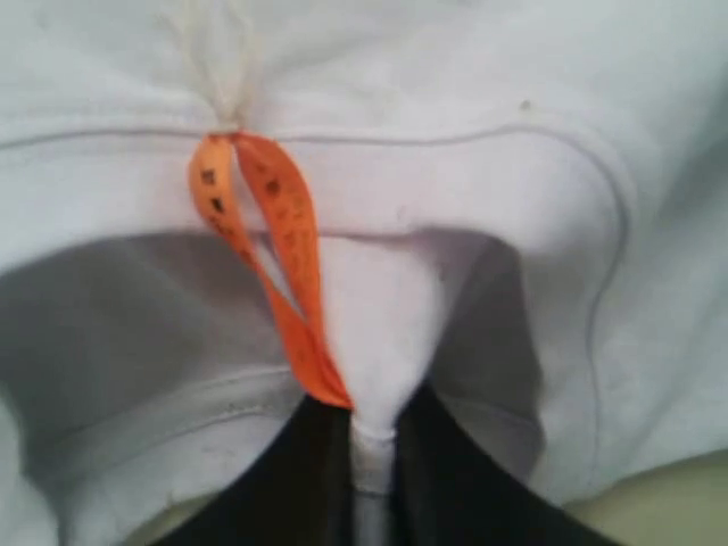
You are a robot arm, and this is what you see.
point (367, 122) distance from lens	0.11 meters
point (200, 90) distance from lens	0.11 meters
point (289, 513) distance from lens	0.06 meters
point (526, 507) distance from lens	0.06 meters
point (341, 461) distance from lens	0.08 meters
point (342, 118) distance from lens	0.11 meters
